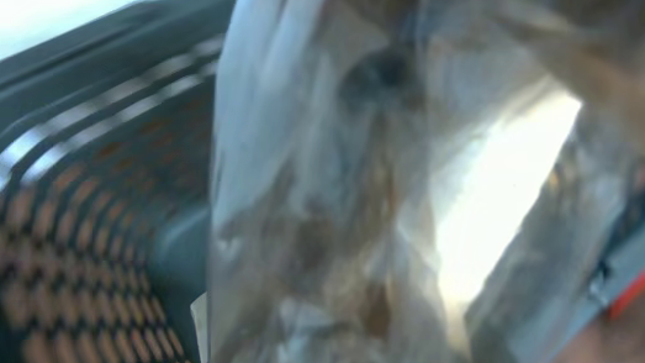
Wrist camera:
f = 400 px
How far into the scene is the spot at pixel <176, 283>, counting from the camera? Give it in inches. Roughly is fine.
17

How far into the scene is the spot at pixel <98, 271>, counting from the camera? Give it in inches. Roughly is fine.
13

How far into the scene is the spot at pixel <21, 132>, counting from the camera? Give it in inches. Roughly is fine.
10

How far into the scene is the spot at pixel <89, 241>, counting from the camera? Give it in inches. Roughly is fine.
13

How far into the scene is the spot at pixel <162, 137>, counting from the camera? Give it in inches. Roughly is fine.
14

